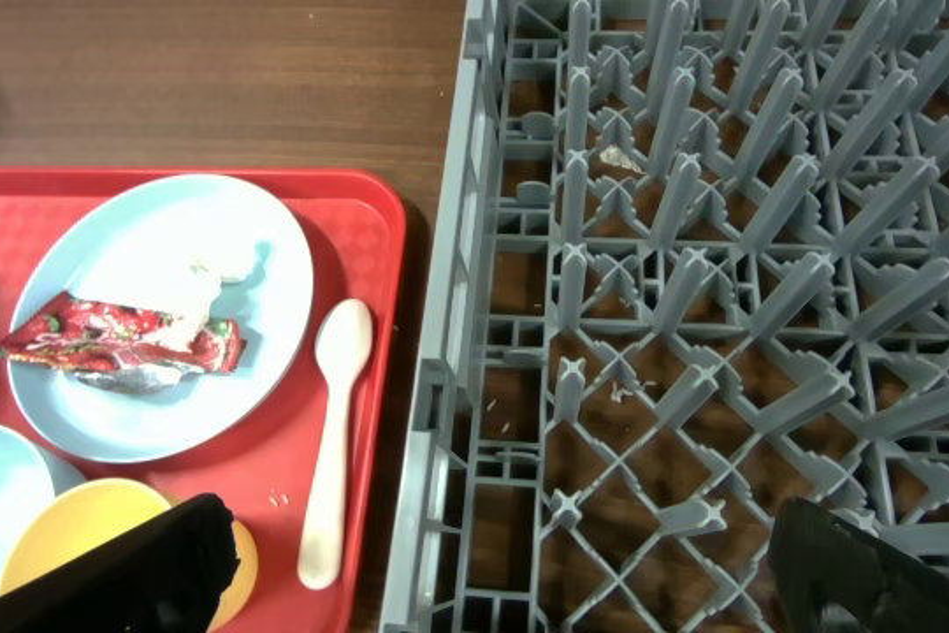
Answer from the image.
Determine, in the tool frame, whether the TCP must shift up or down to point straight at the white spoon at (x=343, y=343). Shift down.
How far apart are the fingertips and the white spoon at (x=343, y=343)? 25.1 centimetres.
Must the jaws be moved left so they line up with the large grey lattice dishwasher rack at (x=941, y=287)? Nope.
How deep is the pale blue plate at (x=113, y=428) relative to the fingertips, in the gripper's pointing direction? About 19.3 centimetres, forward only.
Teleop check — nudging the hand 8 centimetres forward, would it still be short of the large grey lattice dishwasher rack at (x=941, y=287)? Yep.
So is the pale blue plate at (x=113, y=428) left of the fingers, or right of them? It's left for the pale blue plate at (x=113, y=428).
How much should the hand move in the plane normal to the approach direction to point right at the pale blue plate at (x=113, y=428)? Shift 22.2 centimetres left and 12.1 centimetres down.
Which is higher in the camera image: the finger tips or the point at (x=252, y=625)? In the camera image, the finger tips appear higher than the point at (x=252, y=625).
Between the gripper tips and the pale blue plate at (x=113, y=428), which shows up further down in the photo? The gripper tips are further down in the photo.
